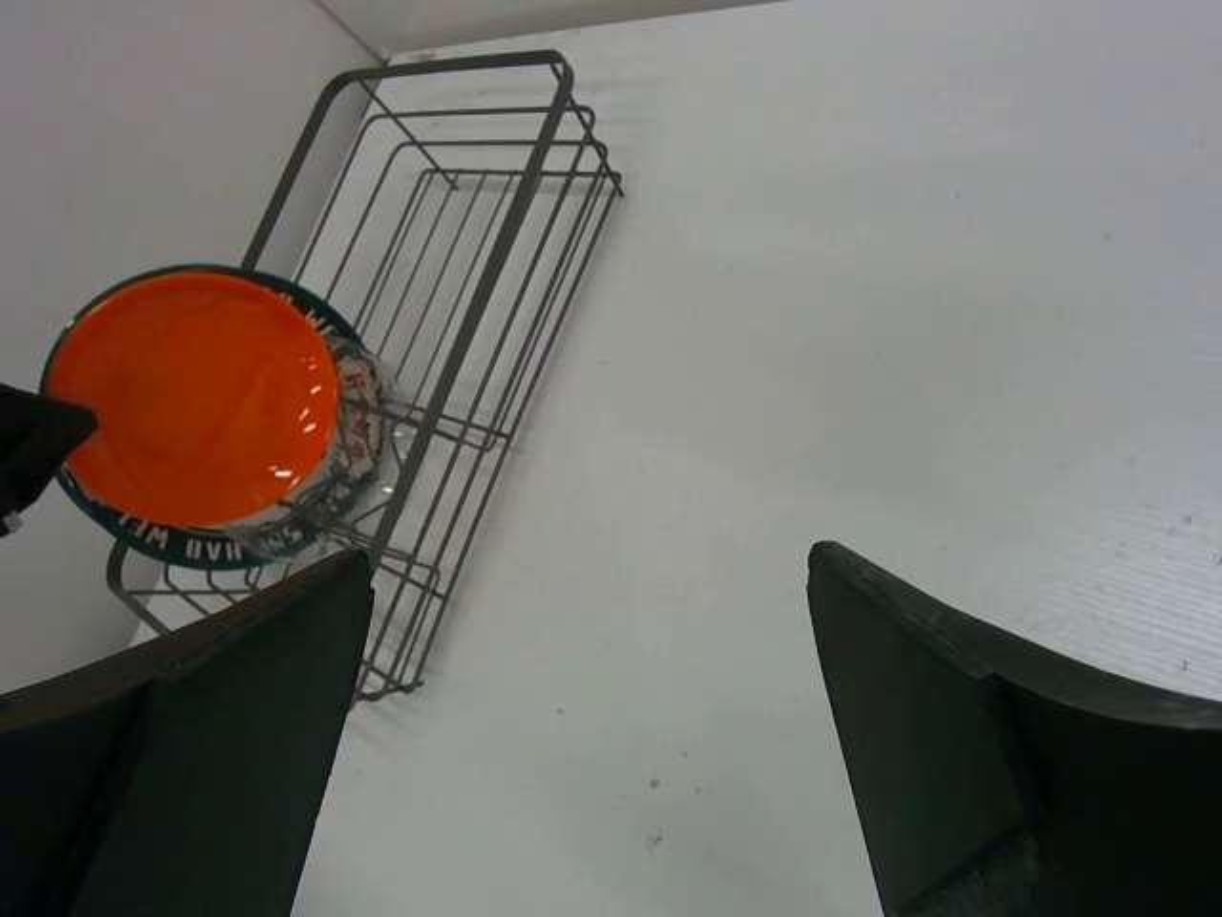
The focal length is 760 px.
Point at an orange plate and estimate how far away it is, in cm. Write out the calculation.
Position in the image: (205, 377)
Edges: (163, 276), (228, 520)
Apparent size = √((228 − 163)² + (520 − 276)²) = 253 px
True size ≈ 14.6 cm
Distance from the camera = focal length × true size / apparent size = 760 × 14.6 / 253 = 43.9 cm
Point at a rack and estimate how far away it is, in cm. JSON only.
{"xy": [455, 234], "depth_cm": 60.2}
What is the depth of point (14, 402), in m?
0.35
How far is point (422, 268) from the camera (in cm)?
61.2
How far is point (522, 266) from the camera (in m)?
0.55
